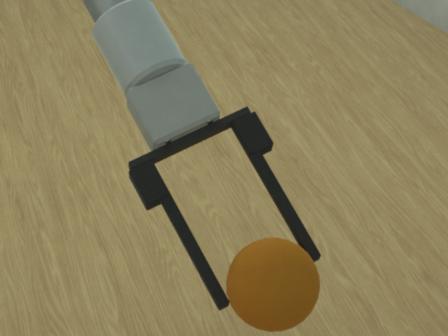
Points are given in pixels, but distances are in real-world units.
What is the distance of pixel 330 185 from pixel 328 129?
31.3 cm

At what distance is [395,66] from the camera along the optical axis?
3.566m

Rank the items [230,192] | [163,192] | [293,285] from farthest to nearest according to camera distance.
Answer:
[230,192] → [163,192] → [293,285]

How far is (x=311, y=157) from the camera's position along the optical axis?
9.920ft

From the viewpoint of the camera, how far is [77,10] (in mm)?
3849

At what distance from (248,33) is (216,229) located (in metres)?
1.213

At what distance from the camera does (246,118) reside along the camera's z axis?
2.619ft

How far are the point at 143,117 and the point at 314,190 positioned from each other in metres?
2.115

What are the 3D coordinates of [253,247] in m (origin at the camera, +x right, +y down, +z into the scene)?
(0.020, 0.054, 0.744)

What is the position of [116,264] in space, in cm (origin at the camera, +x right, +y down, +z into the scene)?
(-25.2, 22.7, 255.1)

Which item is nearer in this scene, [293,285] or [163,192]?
[293,285]

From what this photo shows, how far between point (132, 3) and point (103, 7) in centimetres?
2.4

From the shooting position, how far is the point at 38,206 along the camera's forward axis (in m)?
2.753

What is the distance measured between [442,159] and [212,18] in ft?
3.753

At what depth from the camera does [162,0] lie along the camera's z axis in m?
3.967

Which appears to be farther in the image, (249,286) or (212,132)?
(212,132)

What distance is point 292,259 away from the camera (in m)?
0.734

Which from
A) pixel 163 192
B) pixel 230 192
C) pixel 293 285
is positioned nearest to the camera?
pixel 293 285

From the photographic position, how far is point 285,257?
2.407 ft

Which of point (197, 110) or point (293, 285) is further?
point (197, 110)

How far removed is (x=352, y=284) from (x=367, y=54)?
1.302 meters

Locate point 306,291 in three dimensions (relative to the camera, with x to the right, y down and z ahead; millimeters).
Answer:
(56, 83, 732)

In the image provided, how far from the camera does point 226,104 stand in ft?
10.754
